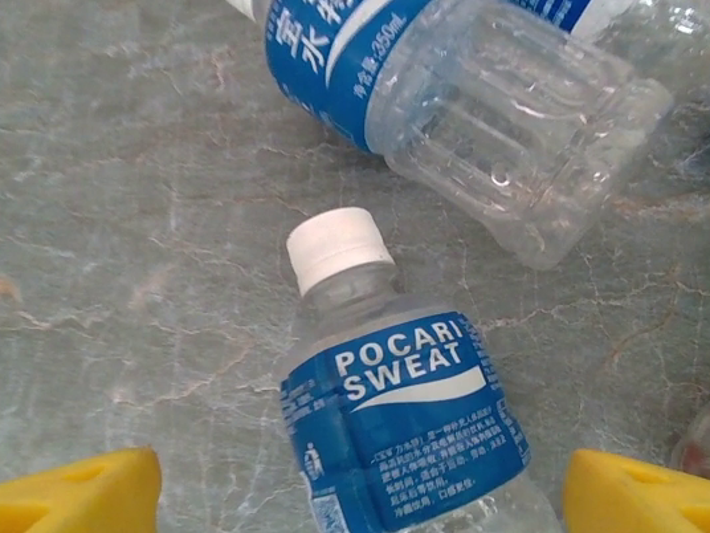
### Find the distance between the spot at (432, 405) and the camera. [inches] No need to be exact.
5 inches

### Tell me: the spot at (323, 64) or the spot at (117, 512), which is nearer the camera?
the spot at (117, 512)

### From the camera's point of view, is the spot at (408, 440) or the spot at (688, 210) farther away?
the spot at (688, 210)

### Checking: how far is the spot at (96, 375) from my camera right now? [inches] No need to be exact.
8 inches

